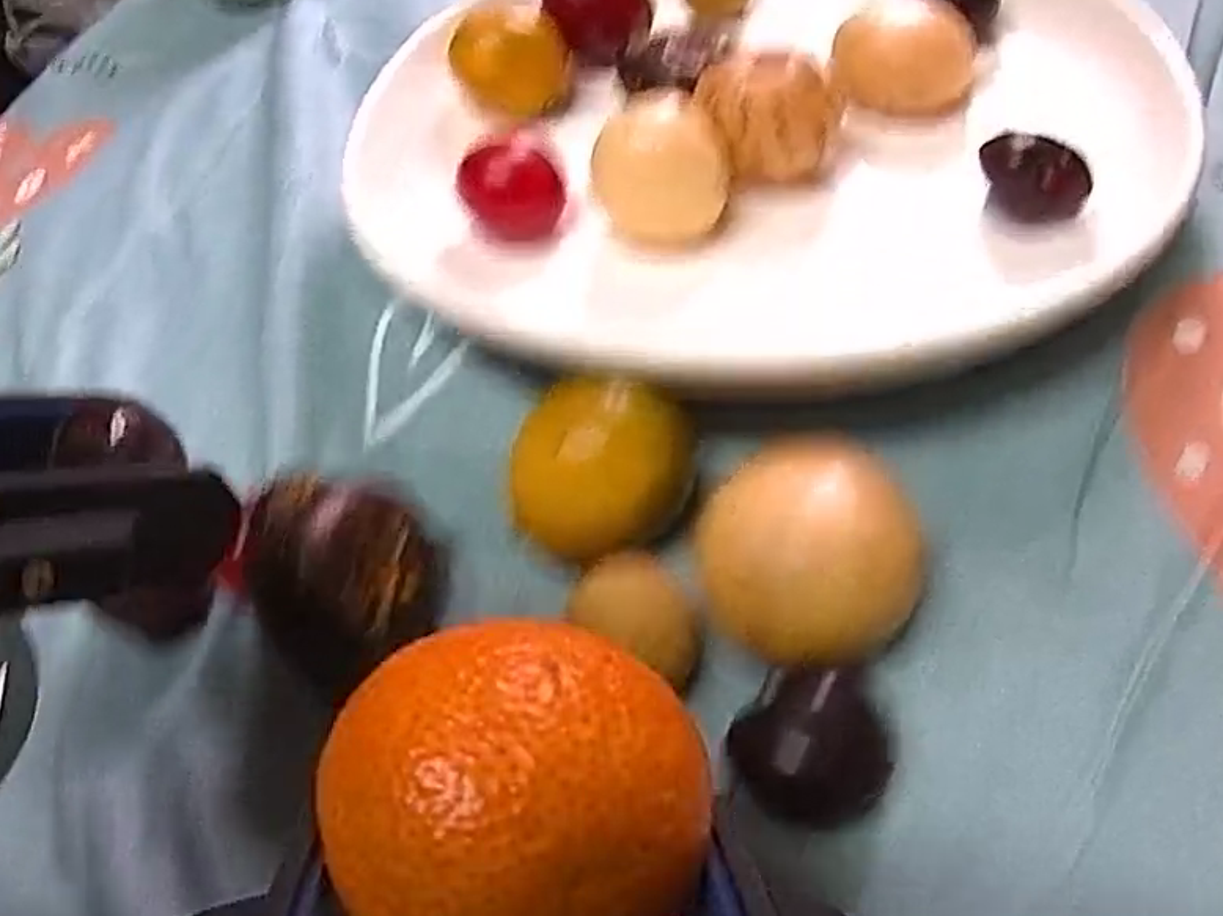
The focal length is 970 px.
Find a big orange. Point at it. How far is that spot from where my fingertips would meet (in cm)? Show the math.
Where the fingertips would meet: pixel (530, 847), depth ~ 12.9 cm
Big orange: pixel (513, 792), depth ~ 9.7 cm
Ahead = object depth - fingertip depth = 9.7 - 12.9 = -3.2 cm
Right of the fingertips ~ -0.2 cm
Down from the fingertips ~ -1.5 cm
Straight-line distance = sqrt(ahead**2 + right**2 + down**2) = sqrt((-3.2)**2 + (-0.2)**2 + (-1.5)**2) = 3.5 cm
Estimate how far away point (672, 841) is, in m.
0.102
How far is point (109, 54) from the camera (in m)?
0.469
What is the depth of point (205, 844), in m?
0.206
